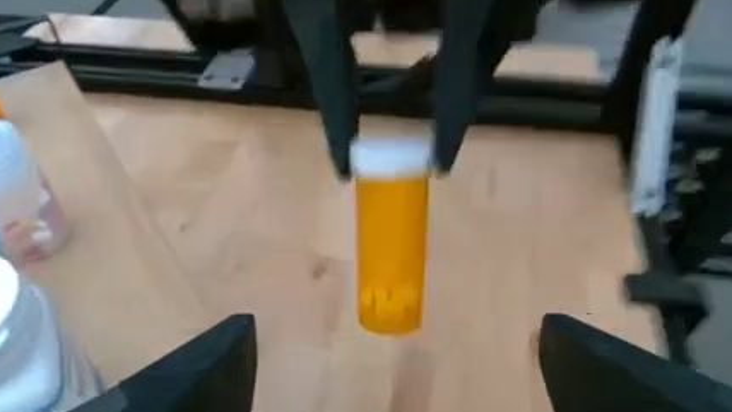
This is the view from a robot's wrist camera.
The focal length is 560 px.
Which is farther from the spot the photo was taken from, point (336, 207) or point (36, 117)?
=> Point (336, 207)
What's the depth to point (541, 399)? No need to be exact. Say it as you would aloud.
=> Thirty-seven centimetres
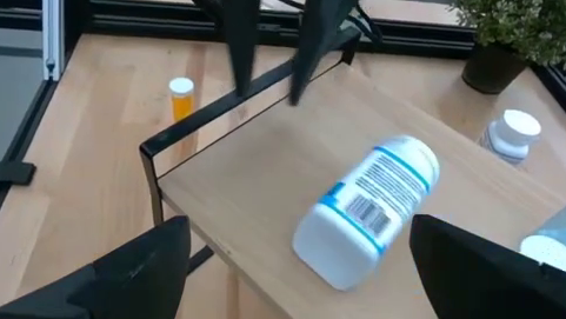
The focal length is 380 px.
Which is farther from the spot the photo was taken from, point (398, 184) or point (94, 213)?
=> Point (94, 213)
What's the depth to point (518, 224)? No need to be exact. Say it as you would aloud.
=> Twenty-four centimetres
